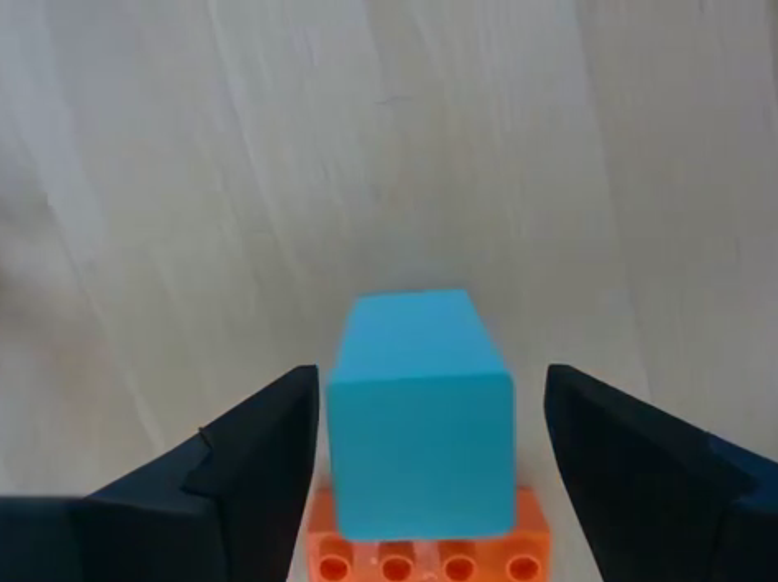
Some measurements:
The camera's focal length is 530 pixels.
Distance from the claw tips to the teal block at pixel 420,408 is estimated at 0.02 m.
